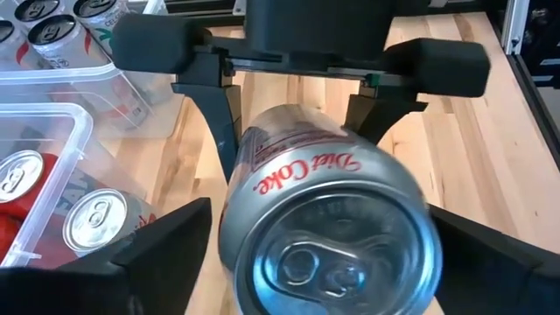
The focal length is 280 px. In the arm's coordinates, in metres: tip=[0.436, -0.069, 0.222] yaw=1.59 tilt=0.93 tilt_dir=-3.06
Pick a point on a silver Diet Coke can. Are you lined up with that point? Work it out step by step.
Silver Diet Coke can: pixel (332, 236)
Where the gripper would land, going straight down: (308, 209)
Error right in the picture ≈ 0.007 m
Error up in the picture ≈ -0.019 m
Picture right, in the arm's axes = (cos(yaw), sin(yaw)) = (cos(1.59), sin(1.59)) = (-0.019, 1.000)
Picture up, in the arm's axes = (-sin(yaw), cos(yaw)) = (-1.000, -0.019)
Move = error right × picture right + error up × picture up = 0.007 × (-0.019, 1.000) + (-0.019) × (-1.000, -0.019) = (0.019, 0.007) m
Goal = tip + move = (0.436, -0.069) + (0.019, 0.007) = (0.455, -0.062) m
Length of the move = √(0.019² + 0.007²) = 0.02025 m
Lined up (within 0.02 m)? 0.02025 ≥ 0.02, so no
